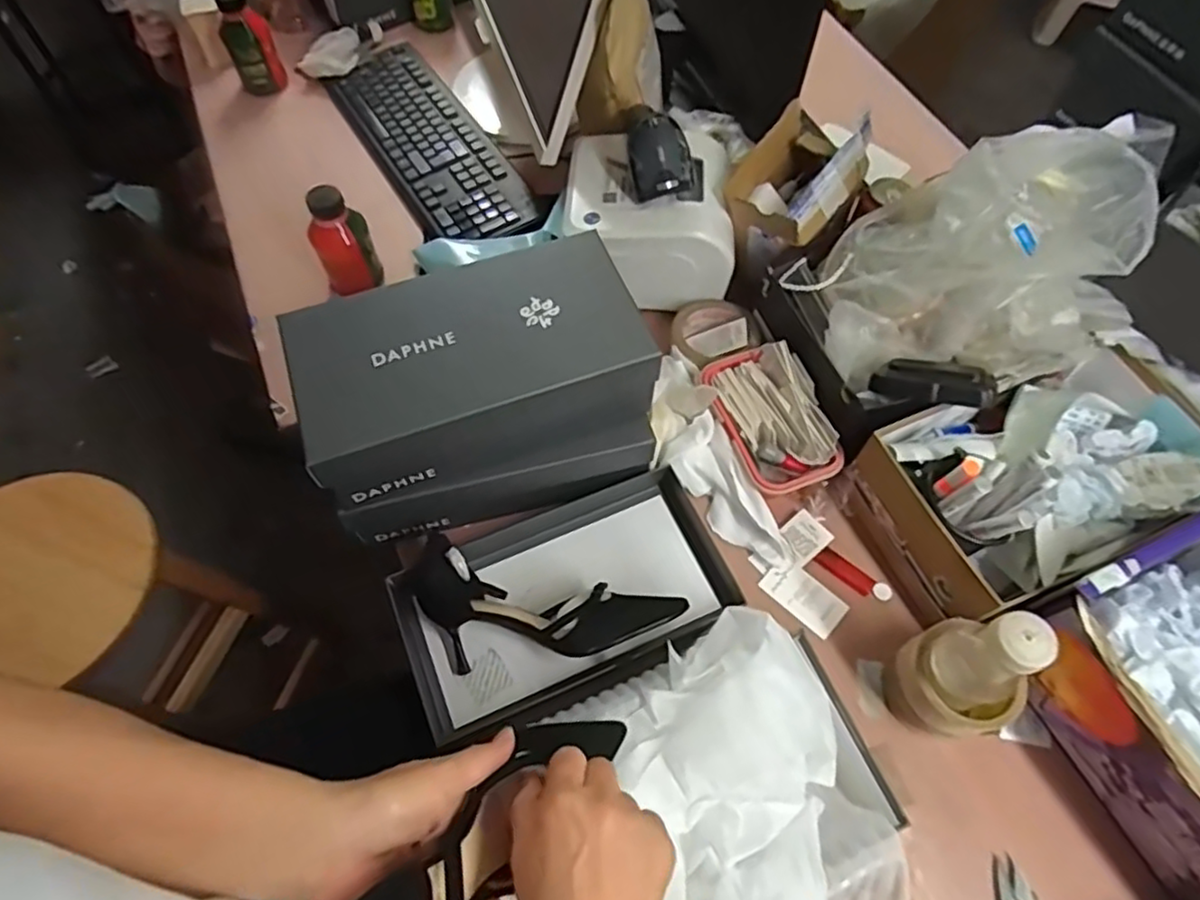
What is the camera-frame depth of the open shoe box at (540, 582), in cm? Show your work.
Edge pixels: (412, 677), (722, 556)
Real span parallel to the image plane ≈ 31.3 cm
Span in the image = √((722 − 412)² + (677 − 556)²) = 333 px
Focal length ≈ 670 px
Distance = focal length × real span ÷ span in the image = 670 × 31.3 ÷ 333 = 63.0 cm
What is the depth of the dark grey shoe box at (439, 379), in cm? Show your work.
Edge pixels: (298, 415), (645, 321)
Real span parallel to the image plane ≈ 32.8 cm
Span in the image = √((645 − 298)² + (415 − 321)²) = 360 px
Distance = focal length × real span ÷ span in the image = 670 × 32.8 ÷ 360 = 61.0 cm
